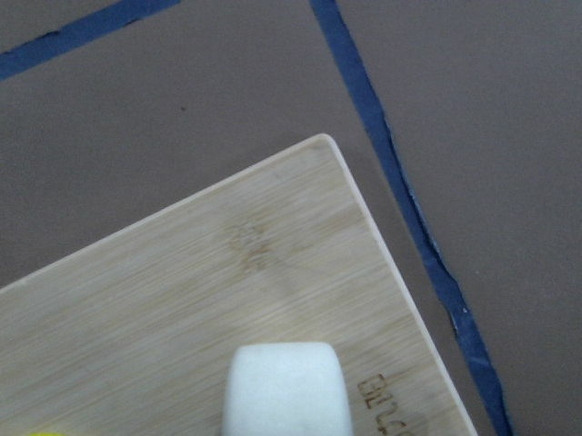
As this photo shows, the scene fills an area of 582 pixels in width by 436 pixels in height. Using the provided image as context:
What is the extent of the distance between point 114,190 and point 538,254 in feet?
0.55

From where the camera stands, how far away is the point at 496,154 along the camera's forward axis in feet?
0.54

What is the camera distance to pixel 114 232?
6.41 inches

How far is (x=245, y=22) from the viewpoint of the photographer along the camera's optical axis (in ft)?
0.54

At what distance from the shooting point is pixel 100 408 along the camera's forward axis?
0.15 m

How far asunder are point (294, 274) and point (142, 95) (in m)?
0.09

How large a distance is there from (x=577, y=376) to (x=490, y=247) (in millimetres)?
61

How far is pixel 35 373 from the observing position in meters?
0.15

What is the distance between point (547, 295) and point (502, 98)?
79mm

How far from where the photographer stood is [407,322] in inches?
5.91

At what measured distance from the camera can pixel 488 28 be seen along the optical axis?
165 millimetres

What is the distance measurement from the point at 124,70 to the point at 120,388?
0.389ft

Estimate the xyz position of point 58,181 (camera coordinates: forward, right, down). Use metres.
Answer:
(0.163, -0.090, -0.015)

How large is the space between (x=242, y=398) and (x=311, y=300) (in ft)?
0.14

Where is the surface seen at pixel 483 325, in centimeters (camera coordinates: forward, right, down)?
(16.4, 7.4, 4.1)

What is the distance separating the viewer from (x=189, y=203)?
0.488 feet

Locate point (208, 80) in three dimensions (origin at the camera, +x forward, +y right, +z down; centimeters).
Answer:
(16.4, -3.2, -5.4)

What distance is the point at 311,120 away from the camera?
16.4 centimetres
